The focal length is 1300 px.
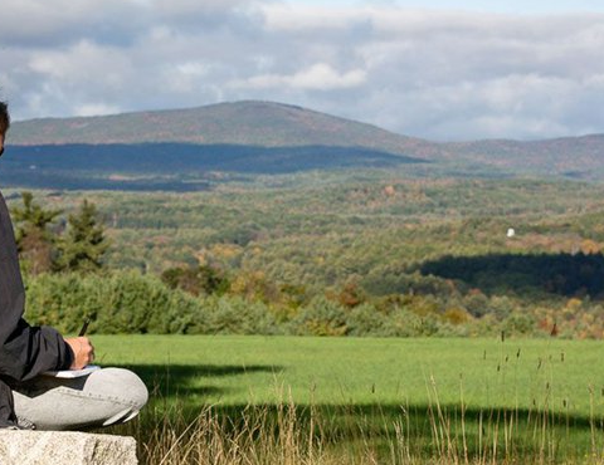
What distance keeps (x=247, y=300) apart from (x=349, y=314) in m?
3.53

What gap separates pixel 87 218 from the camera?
61.6 meters

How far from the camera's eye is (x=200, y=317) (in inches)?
1481

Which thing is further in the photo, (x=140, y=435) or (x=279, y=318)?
(x=279, y=318)

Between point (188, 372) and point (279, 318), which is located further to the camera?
point (279, 318)

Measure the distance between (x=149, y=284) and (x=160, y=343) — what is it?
8919 mm

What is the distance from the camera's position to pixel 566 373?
21584 mm

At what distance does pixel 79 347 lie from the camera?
515 cm

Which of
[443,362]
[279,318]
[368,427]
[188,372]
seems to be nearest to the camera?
[368,427]

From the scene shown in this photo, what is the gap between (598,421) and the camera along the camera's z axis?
1430cm

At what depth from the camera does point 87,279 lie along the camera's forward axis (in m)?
36.2

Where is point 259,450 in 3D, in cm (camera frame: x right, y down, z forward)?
(-27, 139, 826)

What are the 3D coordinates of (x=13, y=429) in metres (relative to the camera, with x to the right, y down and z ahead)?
(-1.09, 0.74, 4.84)

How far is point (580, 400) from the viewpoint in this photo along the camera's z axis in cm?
1697

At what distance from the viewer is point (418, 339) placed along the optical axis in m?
33.4

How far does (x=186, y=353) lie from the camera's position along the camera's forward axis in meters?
24.4

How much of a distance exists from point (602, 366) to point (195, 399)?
1163 centimetres

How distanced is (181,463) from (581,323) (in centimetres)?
5195

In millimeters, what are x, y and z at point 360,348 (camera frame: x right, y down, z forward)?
(1247, 2489, 27893)

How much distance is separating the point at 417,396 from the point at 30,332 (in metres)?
12.2

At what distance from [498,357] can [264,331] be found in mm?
15481

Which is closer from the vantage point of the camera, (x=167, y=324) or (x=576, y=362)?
(x=576, y=362)

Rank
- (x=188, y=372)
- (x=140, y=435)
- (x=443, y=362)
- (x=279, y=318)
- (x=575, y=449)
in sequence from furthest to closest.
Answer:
(x=279, y=318), (x=443, y=362), (x=188, y=372), (x=575, y=449), (x=140, y=435)
